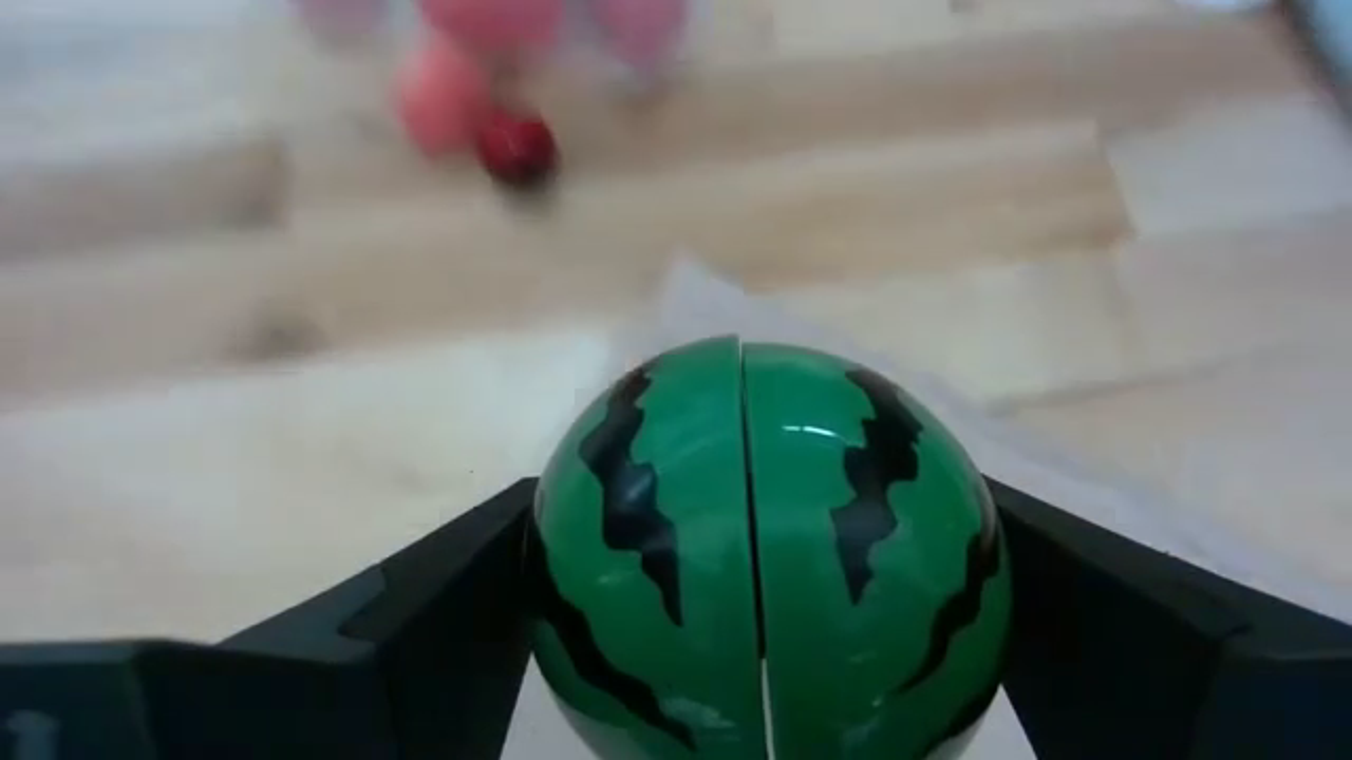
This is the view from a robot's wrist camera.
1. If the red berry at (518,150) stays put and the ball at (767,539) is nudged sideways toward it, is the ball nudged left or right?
left
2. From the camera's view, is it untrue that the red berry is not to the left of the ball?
yes
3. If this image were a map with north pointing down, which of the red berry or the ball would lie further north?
the ball
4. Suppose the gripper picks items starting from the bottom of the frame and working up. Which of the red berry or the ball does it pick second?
the red berry
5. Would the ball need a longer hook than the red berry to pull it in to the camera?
no
